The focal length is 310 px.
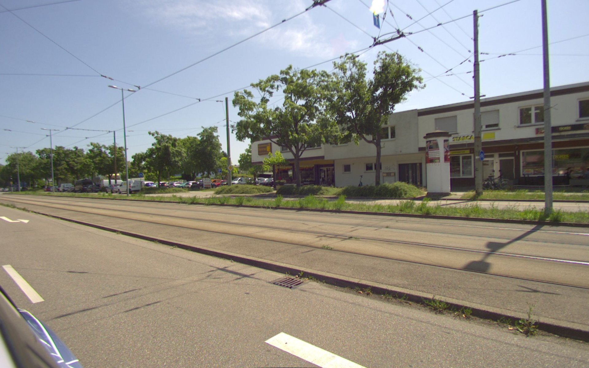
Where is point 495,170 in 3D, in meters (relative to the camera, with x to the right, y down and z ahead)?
(17.34, -1.03, 25.78)

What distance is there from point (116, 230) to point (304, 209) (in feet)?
23.7

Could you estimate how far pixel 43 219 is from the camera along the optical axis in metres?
15.0

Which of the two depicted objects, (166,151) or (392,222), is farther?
(166,151)

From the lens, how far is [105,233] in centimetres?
1011

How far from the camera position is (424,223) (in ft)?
30.9

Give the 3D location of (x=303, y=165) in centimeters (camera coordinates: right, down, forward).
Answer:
(171, -217, 3824)

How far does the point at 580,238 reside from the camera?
6.52 m

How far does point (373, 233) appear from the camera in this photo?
785 cm

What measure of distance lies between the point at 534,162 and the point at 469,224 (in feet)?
82.0

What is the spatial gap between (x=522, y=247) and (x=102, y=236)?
10.9 m

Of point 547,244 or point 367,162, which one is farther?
point 367,162

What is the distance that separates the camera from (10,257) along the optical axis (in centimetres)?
665

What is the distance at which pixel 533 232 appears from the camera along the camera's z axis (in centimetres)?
728

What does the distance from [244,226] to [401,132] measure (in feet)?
72.8

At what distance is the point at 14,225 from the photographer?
1264cm

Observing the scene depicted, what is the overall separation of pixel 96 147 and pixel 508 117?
6524 cm

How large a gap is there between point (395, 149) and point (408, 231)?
21.9m

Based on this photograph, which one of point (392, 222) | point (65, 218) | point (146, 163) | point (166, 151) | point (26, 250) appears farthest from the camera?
point (146, 163)

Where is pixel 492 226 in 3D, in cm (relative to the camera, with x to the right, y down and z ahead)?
(554, 115, 836)

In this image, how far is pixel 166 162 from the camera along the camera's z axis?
151 feet

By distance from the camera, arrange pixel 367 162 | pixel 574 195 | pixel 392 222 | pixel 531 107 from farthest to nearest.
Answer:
1. pixel 367 162
2. pixel 531 107
3. pixel 574 195
4. pixel 392 222

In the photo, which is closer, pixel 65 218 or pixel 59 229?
pixel 59 229
